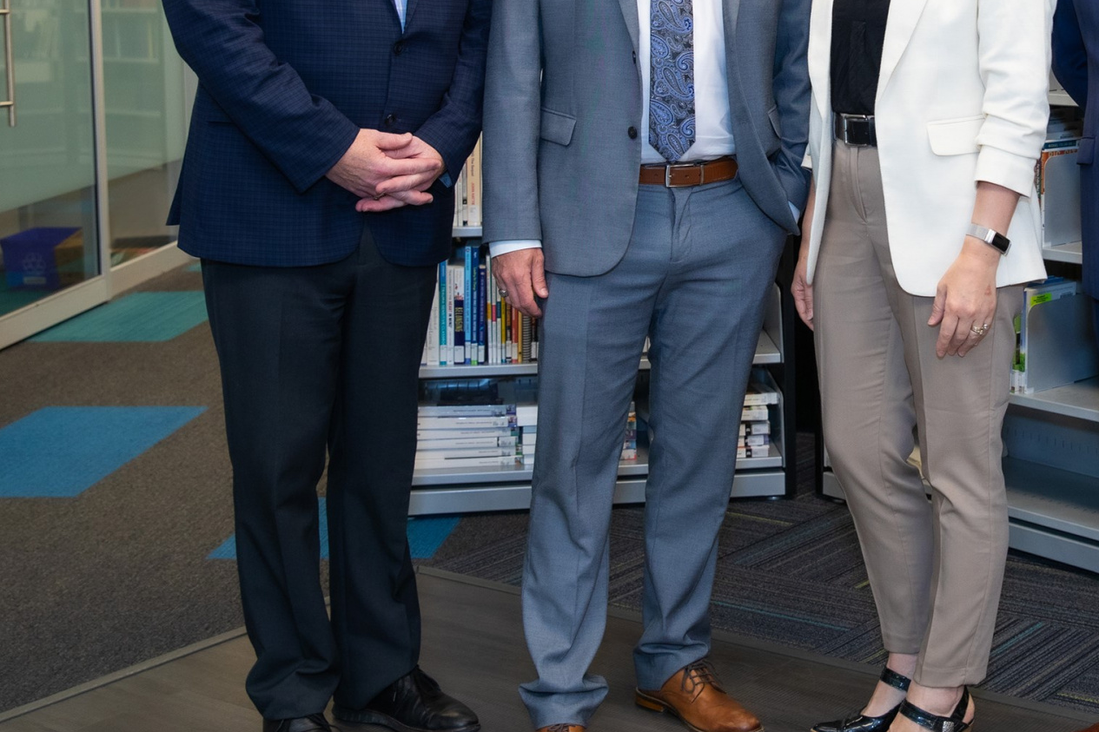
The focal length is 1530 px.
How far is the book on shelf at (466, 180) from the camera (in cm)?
384.0
